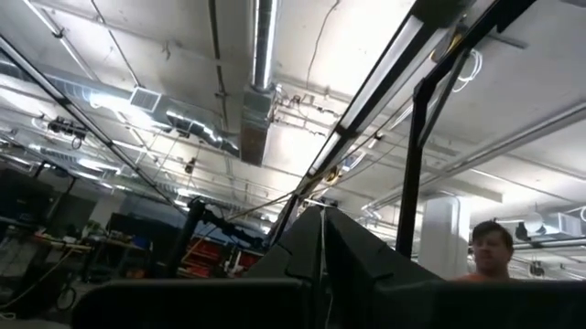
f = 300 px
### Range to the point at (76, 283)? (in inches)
149 in

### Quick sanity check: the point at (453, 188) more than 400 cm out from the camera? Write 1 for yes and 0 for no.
0

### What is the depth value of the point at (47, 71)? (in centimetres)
285 cm

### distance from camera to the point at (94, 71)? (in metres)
2.82 m

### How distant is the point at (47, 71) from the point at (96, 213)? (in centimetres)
221 cm

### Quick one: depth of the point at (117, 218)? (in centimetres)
436 cm

